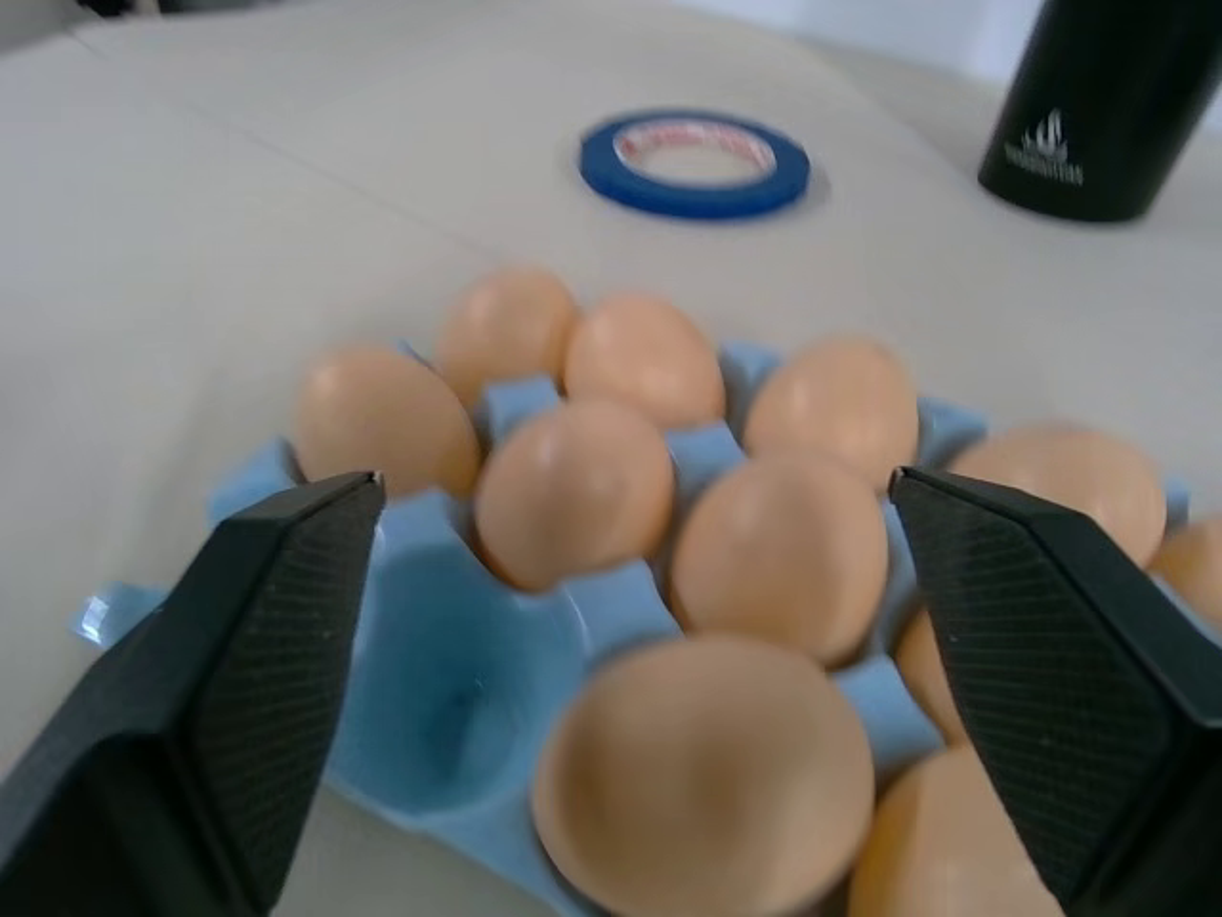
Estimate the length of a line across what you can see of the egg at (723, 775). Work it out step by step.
Actual size ≈ 5.1 cm
Endpoints: (539, 775), (873, 775)
Size in the image = 873 − 539 = 334 px
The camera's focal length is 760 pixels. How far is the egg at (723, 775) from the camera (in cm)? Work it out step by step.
Depth = focal length × actual size / size in the image = 760 × 5.1 / 334 = 11.6 cm
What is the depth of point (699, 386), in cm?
20.1
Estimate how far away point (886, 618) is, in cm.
15.1
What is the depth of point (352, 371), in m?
0.18
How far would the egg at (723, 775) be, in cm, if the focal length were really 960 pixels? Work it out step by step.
Depth = focal length × actual size / size in the image = 960 × 5.1 / 334 = 14.7 cm
